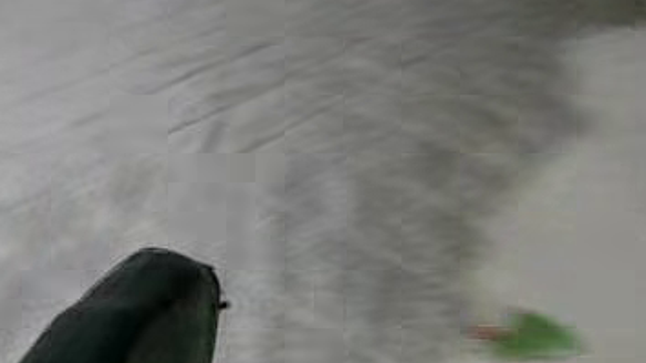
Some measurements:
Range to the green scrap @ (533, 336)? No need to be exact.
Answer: about 402 millimetres
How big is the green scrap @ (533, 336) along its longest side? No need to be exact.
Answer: about 55 millimetres
